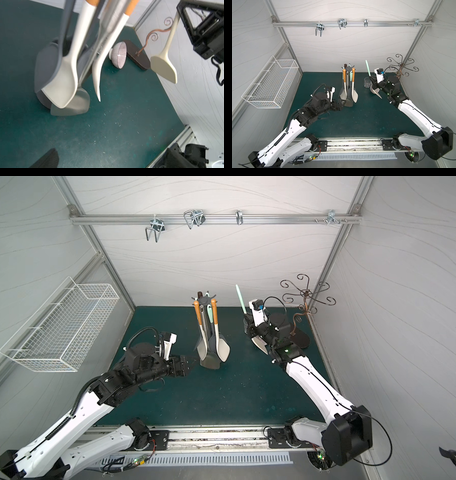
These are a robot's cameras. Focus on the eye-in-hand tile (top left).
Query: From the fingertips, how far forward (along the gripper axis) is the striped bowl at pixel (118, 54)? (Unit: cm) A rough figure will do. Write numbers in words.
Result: Forty-four centimetres.
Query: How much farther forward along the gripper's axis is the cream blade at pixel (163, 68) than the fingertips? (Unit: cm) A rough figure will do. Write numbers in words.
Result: Twenty-three centimetres.
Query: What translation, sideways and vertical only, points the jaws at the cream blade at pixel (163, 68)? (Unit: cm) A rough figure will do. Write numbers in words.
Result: Fourteen centimetres right, then one centimetre up.
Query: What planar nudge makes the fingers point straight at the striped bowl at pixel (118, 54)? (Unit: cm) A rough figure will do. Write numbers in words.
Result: Three centimetres right, then one centimetre up.
